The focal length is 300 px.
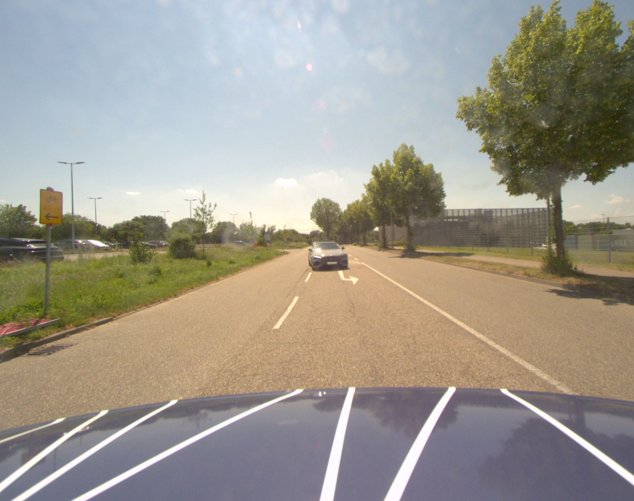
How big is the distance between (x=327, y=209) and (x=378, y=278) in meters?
54.1

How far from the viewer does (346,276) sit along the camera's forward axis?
12964 millimetres

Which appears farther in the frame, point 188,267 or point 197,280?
point 188,267

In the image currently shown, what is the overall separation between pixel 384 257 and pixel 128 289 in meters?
16.9

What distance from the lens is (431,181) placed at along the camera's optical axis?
21.9 m

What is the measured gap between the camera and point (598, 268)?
10.8 metres

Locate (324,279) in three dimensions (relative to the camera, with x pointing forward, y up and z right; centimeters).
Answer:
(1246, -121, 42)

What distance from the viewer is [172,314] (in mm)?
7960

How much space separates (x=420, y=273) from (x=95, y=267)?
13945 millimetres

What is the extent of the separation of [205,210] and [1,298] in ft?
47.4

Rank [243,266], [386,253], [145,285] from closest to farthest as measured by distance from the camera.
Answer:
[145,285]
[243,266]
[386,253]

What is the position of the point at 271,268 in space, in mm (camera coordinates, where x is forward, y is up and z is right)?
(18943, -1087, -2677)

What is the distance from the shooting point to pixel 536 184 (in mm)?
8903

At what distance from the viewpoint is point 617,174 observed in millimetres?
7709

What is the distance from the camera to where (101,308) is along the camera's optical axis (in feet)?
24.1

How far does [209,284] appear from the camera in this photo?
1251cm

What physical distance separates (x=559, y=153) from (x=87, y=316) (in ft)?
41.4

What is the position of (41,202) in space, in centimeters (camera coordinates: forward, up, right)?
(599, 89, -490)

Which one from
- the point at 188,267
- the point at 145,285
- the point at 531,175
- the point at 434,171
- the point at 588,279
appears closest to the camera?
the point at 588,279

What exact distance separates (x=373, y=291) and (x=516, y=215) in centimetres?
6661

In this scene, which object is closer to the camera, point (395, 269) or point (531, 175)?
point (531, 175)

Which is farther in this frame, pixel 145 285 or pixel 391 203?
pixel 391 203

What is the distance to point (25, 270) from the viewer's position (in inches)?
487
